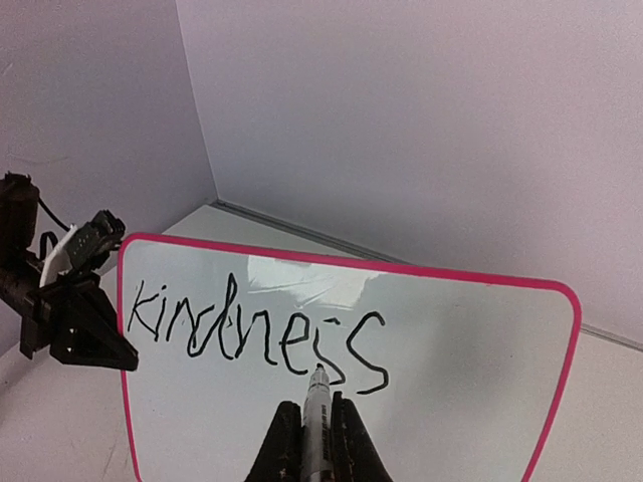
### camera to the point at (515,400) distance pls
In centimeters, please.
18.4

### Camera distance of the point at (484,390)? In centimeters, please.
18.9

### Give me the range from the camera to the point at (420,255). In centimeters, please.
58.3

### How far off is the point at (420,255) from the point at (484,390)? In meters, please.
0.407

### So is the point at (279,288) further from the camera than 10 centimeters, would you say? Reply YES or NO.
YES

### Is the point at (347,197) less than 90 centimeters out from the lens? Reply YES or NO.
YES

